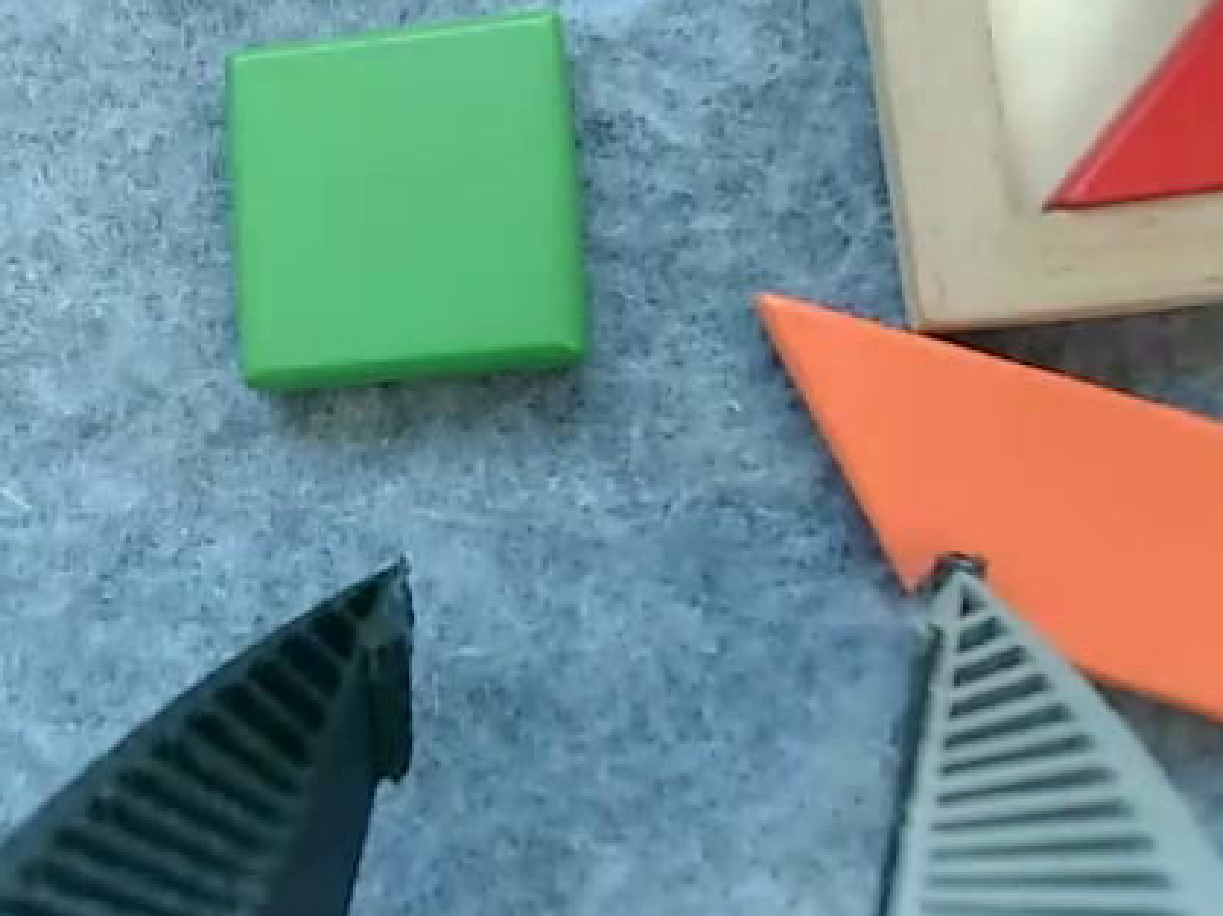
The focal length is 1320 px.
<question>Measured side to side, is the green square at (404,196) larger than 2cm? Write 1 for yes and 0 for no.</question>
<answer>1</answer>
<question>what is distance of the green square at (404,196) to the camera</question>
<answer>12.9cm</answer>
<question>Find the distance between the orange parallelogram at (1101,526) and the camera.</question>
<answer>11.7cm</answer>
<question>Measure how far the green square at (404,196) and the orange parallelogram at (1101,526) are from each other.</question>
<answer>7.1cm</answer>
